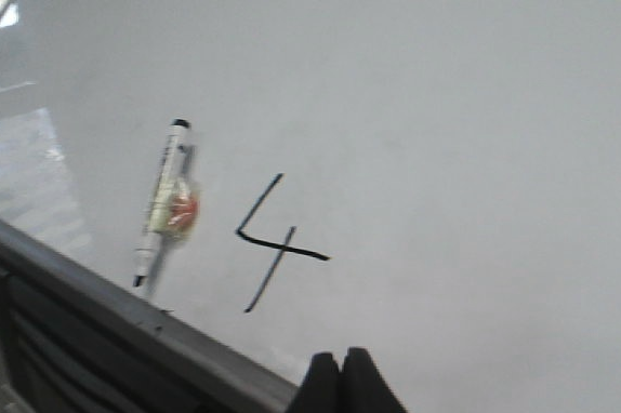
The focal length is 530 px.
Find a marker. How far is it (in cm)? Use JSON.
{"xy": [176, 146], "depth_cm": 39.9}
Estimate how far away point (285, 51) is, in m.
0.411
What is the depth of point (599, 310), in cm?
23.8
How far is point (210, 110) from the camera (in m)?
0.430
